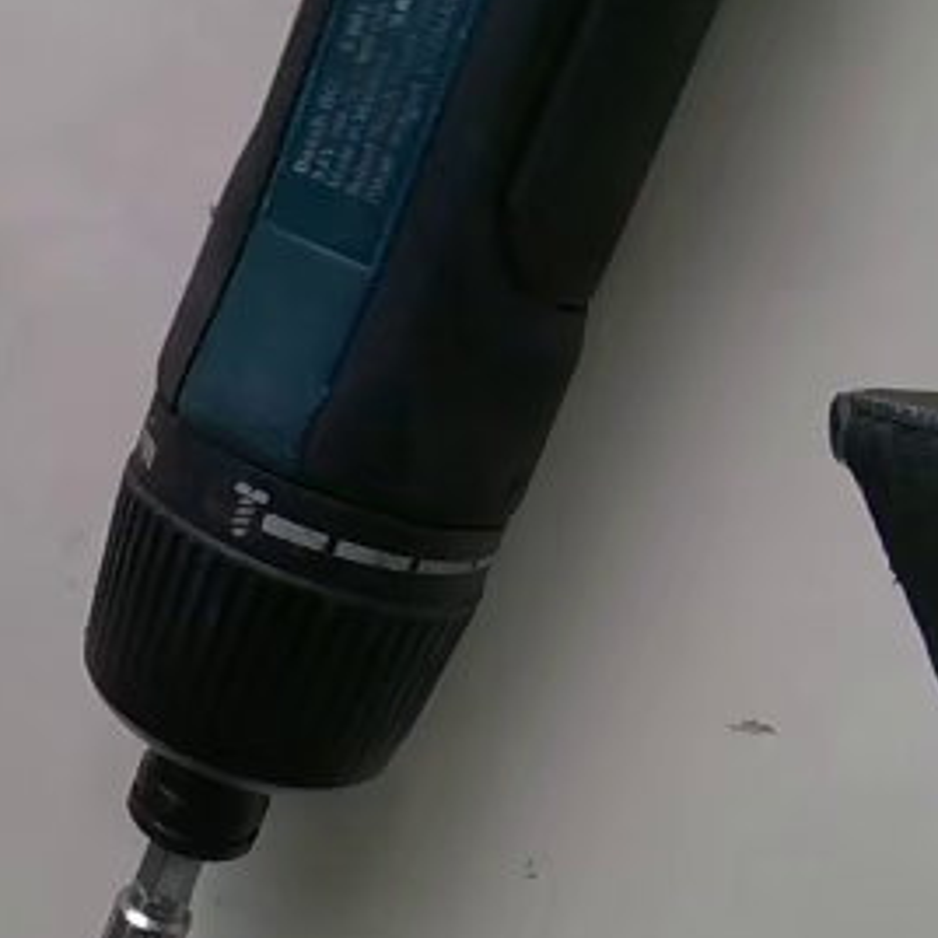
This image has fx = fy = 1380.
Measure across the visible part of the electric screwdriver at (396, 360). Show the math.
Physical size ~ 3.6 cm
Edges: (194, 276), (549, 425)
Apparent size = sqrt((549 - 194)**2 + (425 - 276)**2) = 385 px
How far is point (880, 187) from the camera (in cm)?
13.3
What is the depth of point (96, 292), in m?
0.155
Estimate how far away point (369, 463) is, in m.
0.121
